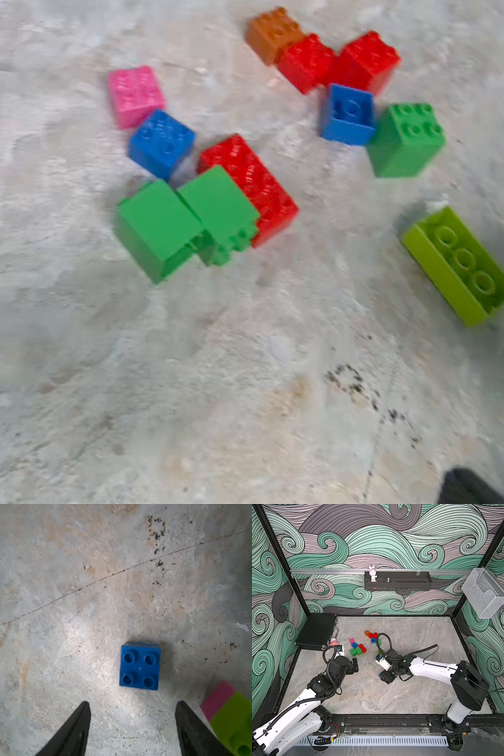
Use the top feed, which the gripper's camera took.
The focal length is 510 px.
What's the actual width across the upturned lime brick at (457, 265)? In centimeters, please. Looks like 4.1 centimeters.
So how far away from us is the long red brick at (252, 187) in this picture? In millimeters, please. 311 millimeters or so.
